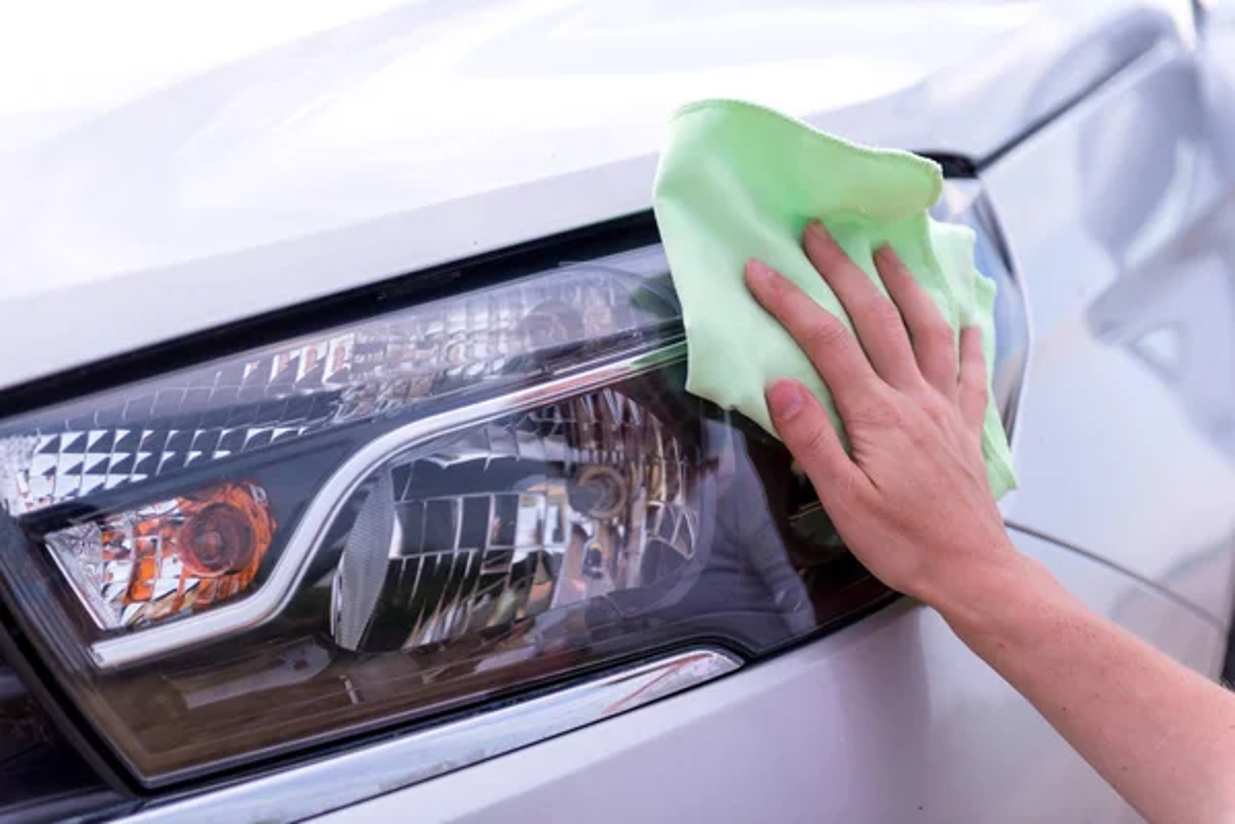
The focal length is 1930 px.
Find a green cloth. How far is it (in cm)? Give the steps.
Pixel: (766, 221)
Opposite edges: (659, 167), (993, 361)
Size in the image = √((993 - 659)² + (361 - 167)²) = 386 px
Physical size ≈ 18.0 cm
Depth = focal length × physical size / size in the image = 1930 × 18.0 / 386 = 90.0 cm
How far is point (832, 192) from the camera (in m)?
0.920
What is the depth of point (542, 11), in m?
1.007
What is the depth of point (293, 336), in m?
0.835
